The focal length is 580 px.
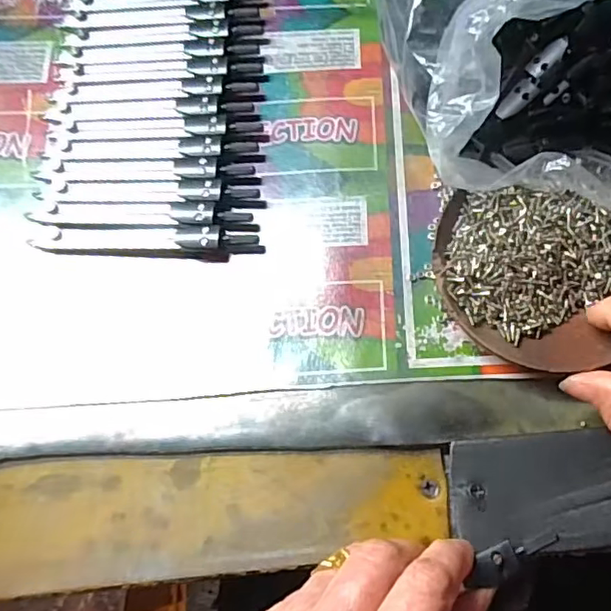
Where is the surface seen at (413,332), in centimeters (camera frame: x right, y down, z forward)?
(5.5, 1.3, 27.9)

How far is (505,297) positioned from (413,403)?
6.6 centimetres

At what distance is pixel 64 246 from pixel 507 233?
22.5 centimetres

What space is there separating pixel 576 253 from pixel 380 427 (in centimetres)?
12.5

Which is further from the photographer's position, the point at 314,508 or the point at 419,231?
the point at 419,231

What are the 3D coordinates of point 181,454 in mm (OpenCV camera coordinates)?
(-52, 68, 275)

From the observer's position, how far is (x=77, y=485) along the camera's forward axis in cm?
28.2

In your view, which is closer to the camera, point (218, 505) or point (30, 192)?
point (218, 505)

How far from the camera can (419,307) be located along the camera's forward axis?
28.4cm

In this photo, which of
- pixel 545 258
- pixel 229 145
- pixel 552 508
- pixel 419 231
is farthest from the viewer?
pixel 229 145

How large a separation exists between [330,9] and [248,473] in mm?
273

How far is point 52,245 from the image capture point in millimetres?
330

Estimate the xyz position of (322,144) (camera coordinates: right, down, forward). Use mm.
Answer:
(13, -89, 329)

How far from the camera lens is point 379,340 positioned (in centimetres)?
28.1

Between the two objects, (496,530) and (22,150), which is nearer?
(496,530)

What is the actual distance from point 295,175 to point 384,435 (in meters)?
0.15

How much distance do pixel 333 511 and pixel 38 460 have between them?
0.445 feet

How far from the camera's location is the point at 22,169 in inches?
13.91

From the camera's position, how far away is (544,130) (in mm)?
276

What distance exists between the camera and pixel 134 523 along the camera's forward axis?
271 millimetres

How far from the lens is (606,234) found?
258mm

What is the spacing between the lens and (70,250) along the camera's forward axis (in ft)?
1.08

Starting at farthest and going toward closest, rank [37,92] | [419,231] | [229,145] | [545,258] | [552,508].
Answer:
[37,92]
[229,145]
[419,231]
[545,258]
[552,508]
